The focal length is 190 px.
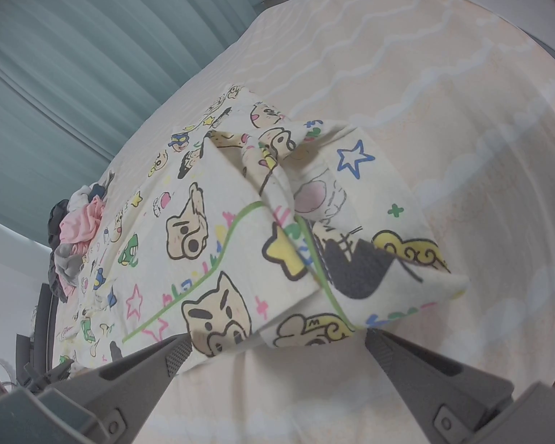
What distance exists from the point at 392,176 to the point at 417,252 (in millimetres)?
48

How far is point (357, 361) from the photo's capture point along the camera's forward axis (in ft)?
0.227

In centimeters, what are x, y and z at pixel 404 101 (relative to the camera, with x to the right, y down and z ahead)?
(10.0, -9.8, 11.8)

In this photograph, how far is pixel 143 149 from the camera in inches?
19.61

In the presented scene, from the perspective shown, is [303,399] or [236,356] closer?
[303,399]

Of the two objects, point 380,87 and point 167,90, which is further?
point 167,90

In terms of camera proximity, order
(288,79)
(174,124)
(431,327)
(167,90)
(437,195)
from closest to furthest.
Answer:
(431,327)
(437,195)
(288,79)
(174,124)
(167,90)

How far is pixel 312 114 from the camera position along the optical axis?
166 millimetres

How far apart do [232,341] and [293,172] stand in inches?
4.60

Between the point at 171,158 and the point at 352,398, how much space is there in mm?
330

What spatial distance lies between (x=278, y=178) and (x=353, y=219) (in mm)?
48

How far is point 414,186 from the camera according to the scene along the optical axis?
0.303ft

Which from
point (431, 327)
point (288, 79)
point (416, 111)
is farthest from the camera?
point (288, 79)

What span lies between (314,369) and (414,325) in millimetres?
52

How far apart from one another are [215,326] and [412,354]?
0.088m

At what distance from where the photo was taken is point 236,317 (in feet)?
0.258

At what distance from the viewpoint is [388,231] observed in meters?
0.089

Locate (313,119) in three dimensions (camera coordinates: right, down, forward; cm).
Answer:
(3.3, -9.5, 16.2)

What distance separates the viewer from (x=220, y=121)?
0.248 metres

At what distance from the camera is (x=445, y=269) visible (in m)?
0.066

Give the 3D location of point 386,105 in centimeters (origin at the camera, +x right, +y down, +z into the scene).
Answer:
(8.7, -9.6, 12.7)

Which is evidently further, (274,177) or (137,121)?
(137,121)

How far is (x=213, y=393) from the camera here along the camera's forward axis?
0.286 ft
